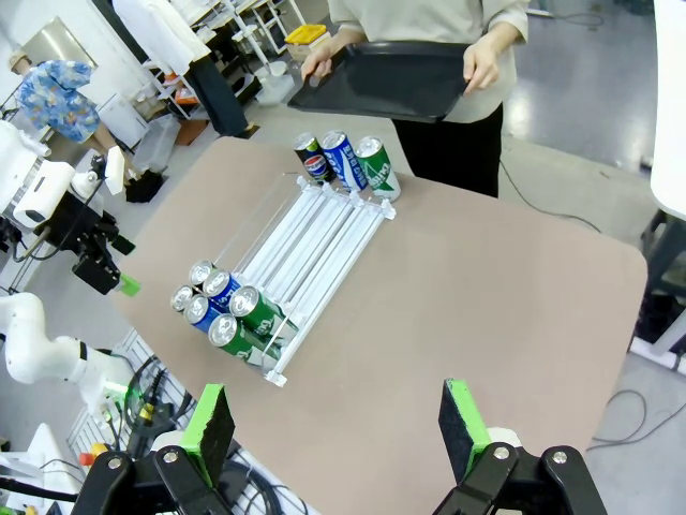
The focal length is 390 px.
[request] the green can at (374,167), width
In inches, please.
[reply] Around 2.0 inches.
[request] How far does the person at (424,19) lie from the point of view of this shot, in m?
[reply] Around 0.681 meters.
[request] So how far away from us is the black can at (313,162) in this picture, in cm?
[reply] Around 77.9 centimeters.
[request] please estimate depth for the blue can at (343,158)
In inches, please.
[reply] Around 28.0 inches.
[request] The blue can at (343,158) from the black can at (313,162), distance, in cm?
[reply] Around 9.3 centimeters.
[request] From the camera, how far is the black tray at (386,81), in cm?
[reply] Around 74.9 centimeters.
